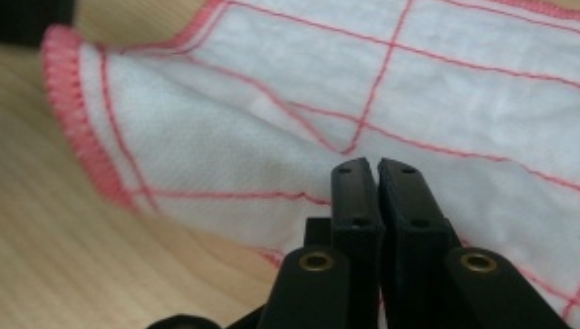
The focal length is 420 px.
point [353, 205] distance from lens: 8.4 cm.
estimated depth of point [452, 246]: 7.5 cm.
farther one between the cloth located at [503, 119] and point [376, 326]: The cloth located at [503, 119].
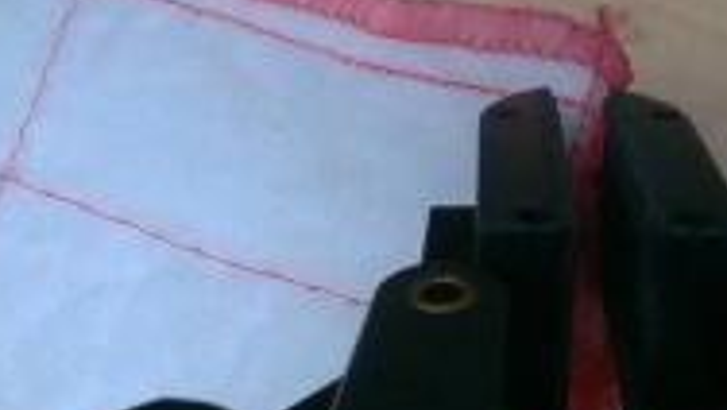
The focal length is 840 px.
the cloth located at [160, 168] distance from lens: 12.3 cm.
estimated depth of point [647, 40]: 16.1 cm.
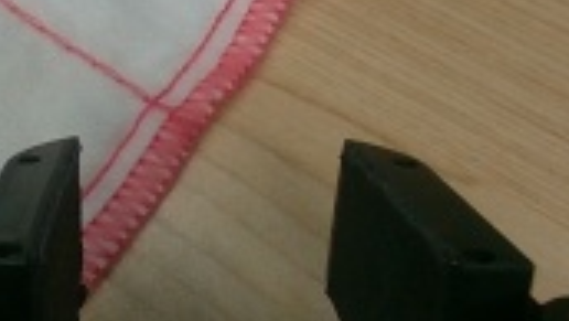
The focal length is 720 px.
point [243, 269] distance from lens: 12.4 cm.
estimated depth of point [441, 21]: 16.2 cm.
